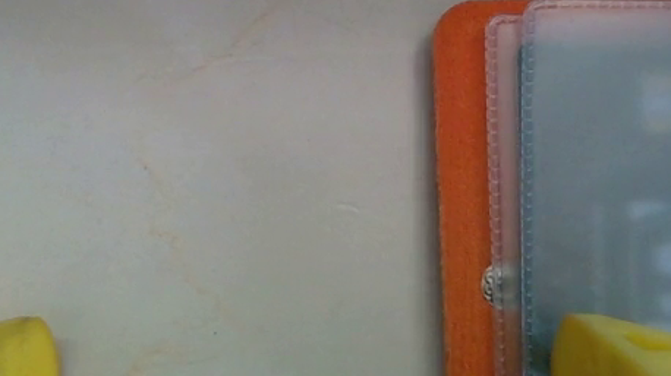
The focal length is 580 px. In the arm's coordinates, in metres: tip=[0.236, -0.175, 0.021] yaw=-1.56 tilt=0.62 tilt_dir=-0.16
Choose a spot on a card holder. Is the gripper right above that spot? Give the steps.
Card holder: pixel (465, 250)
Where the gripper would land: (298, 337)
Offset right in the image ≈ 0.030 m
Offset up in the image ≈ 0.015 m
Image right, in the arm's axes = (cos(yaw), sin(yaw)) = (cos(-1.56), sin(-1.56)) = (0.011, -1.000)
Image up, in the arm's axes = (-sin(yaw), cos(yaw)) = (1.000, 0.011)
Move = offset right × image right + offset up × image up = 0.030 × (0.011, -1.000) + 0.015 × (1.000, 0.011) = (0.015, -0.030) m
Goal = tip + move = (0.236, -0.175) + (0.015, -0.030) = (0.251, -0.205) m
Distance to move = √(0.015² + (-0.030)²) = 0.034 m
Lined up (within 0.02 m)? 0.034 ≥ 0.02, so no
